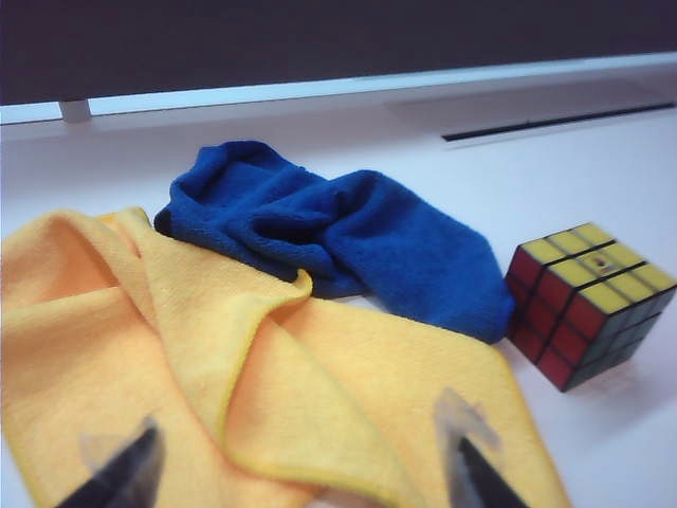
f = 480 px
How much left-right adjustment before the fingers are lined up with the soft yellow microfibre rag seen at (244, 392), in cm? Round it.
4cm left
Estimate the camera's range to the soft yellow microfibre rag seen at (244, 392). Report lengths in cm. Round it.
21cm
